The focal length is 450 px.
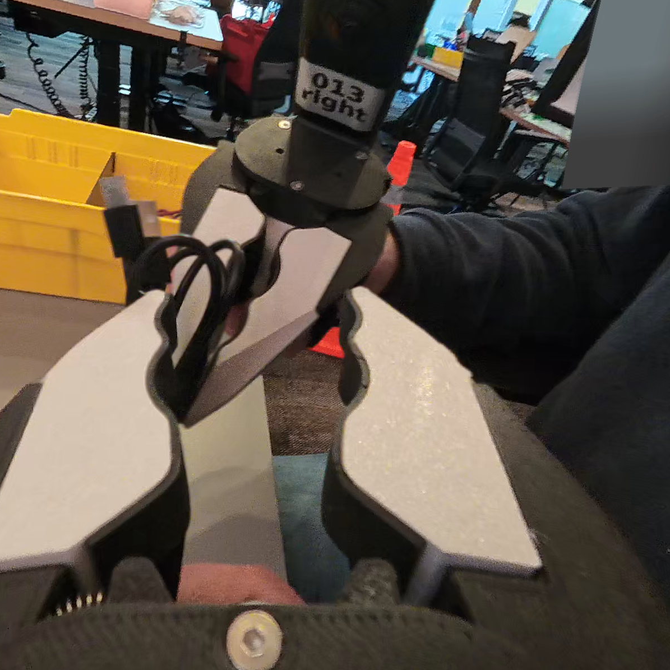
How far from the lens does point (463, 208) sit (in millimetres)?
2760

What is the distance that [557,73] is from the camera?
622 mm

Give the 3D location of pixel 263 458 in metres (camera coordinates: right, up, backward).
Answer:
(-0.057, -0.091, -0.331)

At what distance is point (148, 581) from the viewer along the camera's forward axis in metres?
0.054

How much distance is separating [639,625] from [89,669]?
0.063 m

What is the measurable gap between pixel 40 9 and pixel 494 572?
1.964 meters

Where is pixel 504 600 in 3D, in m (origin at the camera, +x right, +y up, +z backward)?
(0.020, -0.033, -0.061)

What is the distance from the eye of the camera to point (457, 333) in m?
0.373

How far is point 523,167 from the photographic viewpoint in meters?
3.559

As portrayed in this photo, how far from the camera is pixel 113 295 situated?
1.297 feet

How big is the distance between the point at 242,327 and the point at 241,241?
0.040 m

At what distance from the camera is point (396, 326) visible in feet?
0.365

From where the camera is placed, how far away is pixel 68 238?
342 mm

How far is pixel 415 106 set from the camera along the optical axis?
438.7cm

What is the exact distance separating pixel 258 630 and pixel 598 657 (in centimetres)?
3.8

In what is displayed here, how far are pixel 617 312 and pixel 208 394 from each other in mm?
336

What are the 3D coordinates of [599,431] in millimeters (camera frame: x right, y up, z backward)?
(138, -52, -276)
